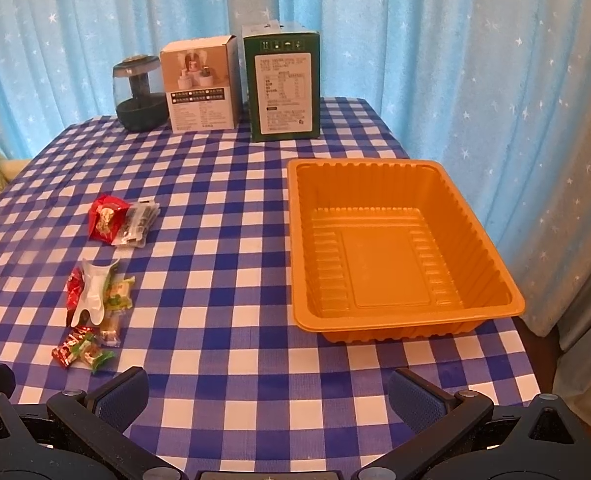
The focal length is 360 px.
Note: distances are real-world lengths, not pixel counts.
* **point-to-point distance the spot at pixel (448, 41)–the spot at pixel (283, 463):** 36.4 inches
* **distance from the empty orange tray at (397, 242) to the spot at pixel (139, 426):** 14.3 inches
* **farther of the empty orange tray at (397, 242) and the spot at pixel (283, 463):** the empty orange tray at (397, 242)
* **the spot at pixel (166, 53) depth estimate:** 24.5 inches
* **distance between the spot at pixel (30, 352) and the spot at pixel (370, 340):** 14.6 inches
* **the spot at pixel (370, 340) depth:** 13.5 inches
* **d_depth(the spot at pixel (448, 41), the spot at pixel (30, 352)):** 17.2 inches
* **the spot at pixel (139, 426) depth value:** 10.6 inches
